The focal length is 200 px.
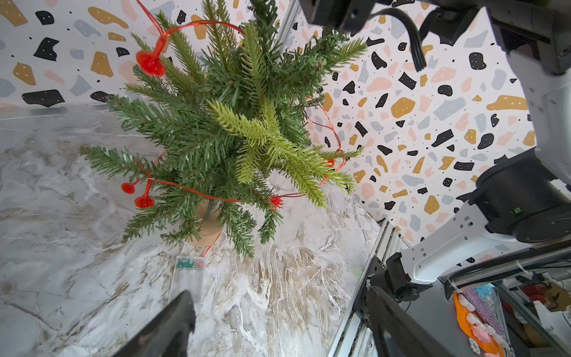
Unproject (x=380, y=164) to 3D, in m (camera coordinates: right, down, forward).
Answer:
(0.360, -0.072, 0.733)

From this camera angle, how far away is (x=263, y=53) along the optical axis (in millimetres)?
173

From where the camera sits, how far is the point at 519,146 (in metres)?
0.524

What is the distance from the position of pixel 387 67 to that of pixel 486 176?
47.4 centimetres

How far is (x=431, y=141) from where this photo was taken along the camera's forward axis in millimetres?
631

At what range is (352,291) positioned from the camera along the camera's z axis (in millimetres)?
517

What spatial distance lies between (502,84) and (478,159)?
18.3 cm

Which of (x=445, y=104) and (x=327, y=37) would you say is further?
(x=445, y=104)

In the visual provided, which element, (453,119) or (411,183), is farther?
(411,183)

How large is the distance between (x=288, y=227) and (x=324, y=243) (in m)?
0.119

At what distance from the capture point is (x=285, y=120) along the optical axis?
22.0 centimetres

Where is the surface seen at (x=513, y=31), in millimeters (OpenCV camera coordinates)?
(159, -99, 138)

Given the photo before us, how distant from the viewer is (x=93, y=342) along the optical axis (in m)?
0.269

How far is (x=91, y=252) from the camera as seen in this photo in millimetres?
319

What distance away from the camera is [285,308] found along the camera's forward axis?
1.352ft

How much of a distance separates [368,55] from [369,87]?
0.091 metres

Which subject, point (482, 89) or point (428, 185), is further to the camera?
point (428, 185)
